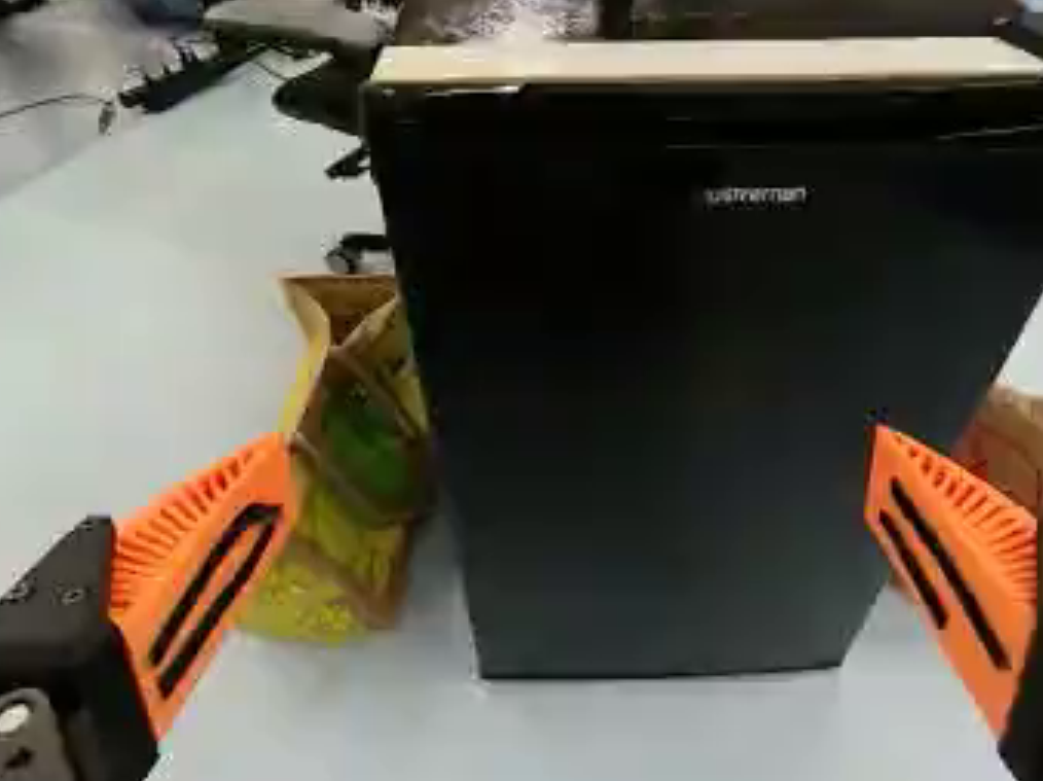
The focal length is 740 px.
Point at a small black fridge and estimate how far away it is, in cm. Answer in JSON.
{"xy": [739, 180], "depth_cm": 44.9}
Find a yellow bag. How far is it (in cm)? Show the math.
Position in the image: (353, 412)
Opposite edges: (325, 643), (369, 275)
Size in pixels = sqrt((369 - 325)^2 + (643 - 275)^2) = 371 px
True size ≈ 48.6 cm
Depth = focal length * true size / size in pixels = 740 * 48.6 / 371 = 96.9 cm
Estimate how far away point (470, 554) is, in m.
0.726
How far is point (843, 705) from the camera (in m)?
0.901
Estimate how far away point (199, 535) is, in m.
0.140
